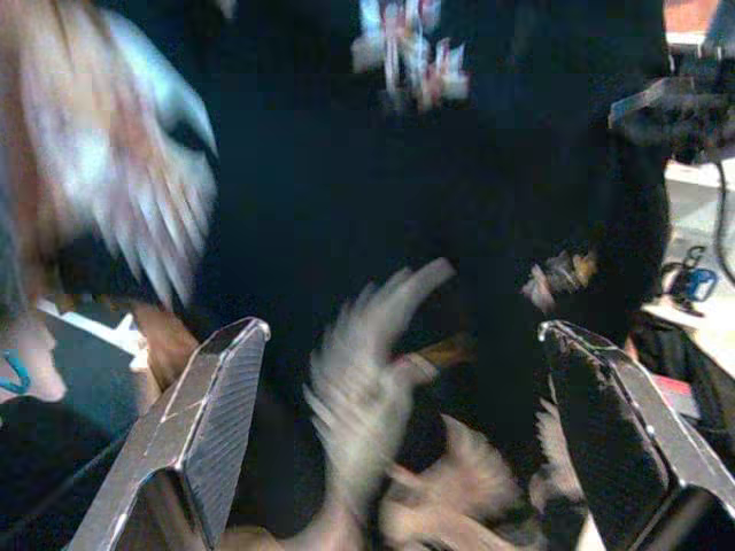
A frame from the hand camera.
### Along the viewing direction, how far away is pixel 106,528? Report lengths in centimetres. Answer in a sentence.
From where the picture was taken, pixel 106,528 is about 5.9 centimetres away.

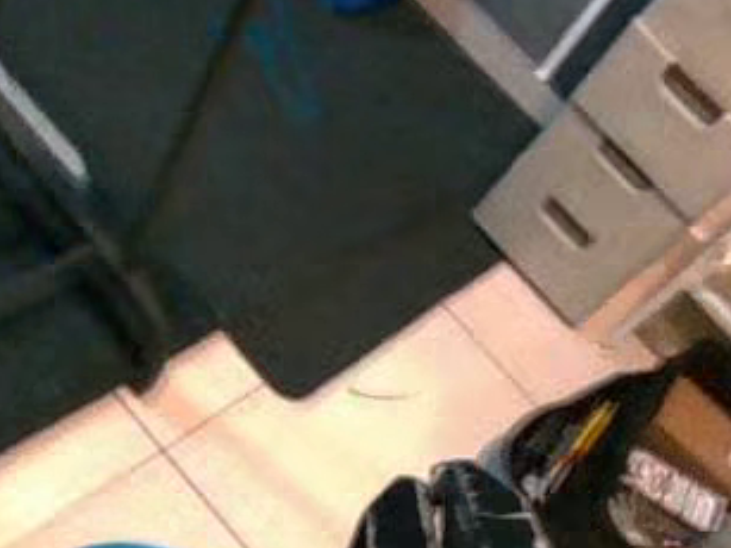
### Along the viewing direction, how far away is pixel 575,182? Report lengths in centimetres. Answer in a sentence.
From where the picture was taken, pixel 575,182 is about 142.7 centimetres away.

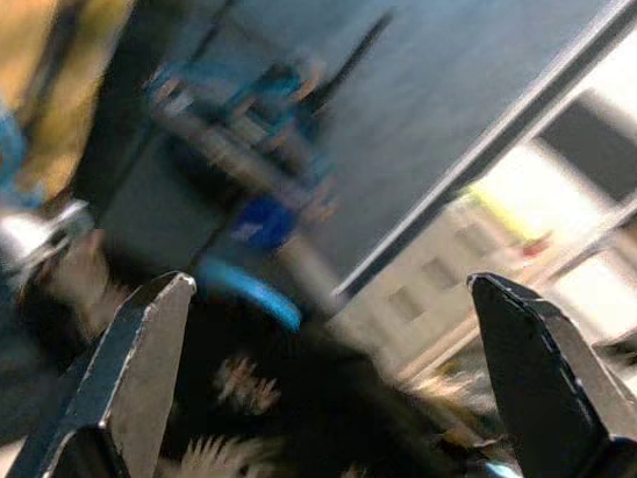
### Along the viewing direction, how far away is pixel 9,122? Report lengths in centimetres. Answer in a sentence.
From where the picture was taken, pixel 9,122 is about 47.0 centimetres away.

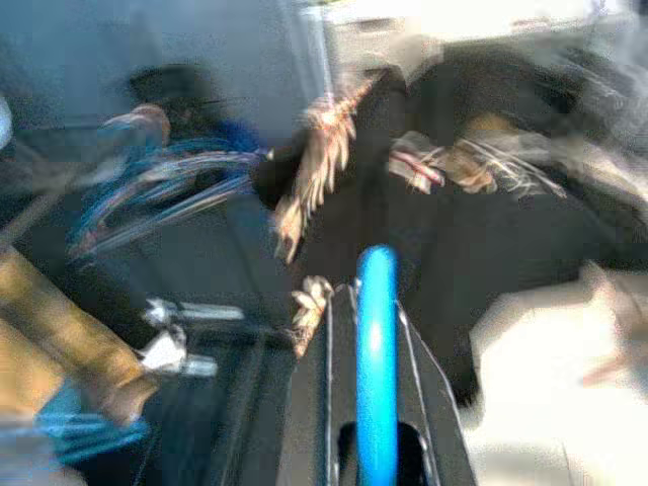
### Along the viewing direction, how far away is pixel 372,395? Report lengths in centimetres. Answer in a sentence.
From where the picture was taken, pixel 372,395 is about 6.7 centimetres away.

